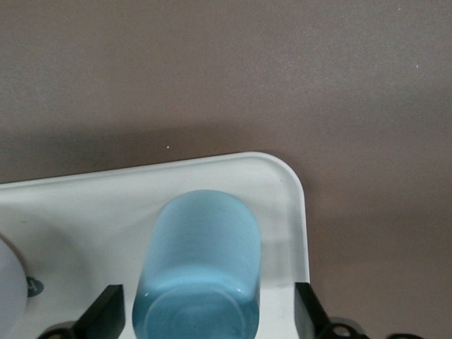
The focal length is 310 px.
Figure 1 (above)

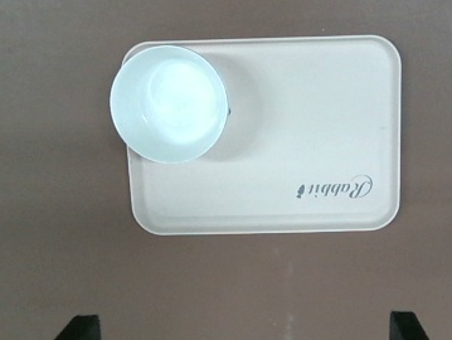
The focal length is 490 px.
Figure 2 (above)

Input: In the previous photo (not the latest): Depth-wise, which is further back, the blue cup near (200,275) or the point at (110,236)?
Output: The point at (110,236) is more distant.
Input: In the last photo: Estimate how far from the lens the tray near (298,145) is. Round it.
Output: Looks like 22 inches.
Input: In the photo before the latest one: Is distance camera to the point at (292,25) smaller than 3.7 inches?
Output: No.
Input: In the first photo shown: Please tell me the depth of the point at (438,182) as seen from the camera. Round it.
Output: I'd say 8 inches.
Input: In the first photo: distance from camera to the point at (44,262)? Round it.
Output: It's roughly 8 inches from the lens.
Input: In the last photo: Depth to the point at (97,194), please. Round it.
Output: Looks like 23 inches.
